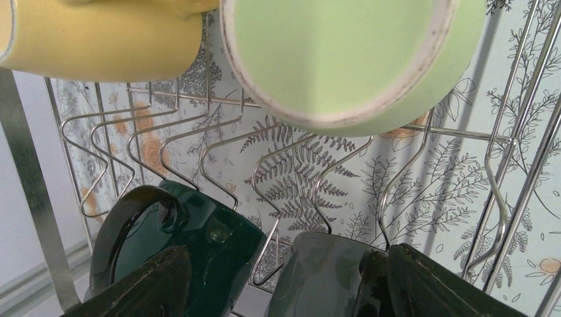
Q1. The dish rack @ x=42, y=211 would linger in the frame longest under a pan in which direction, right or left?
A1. left

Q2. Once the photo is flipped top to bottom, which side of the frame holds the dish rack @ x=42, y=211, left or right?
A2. left

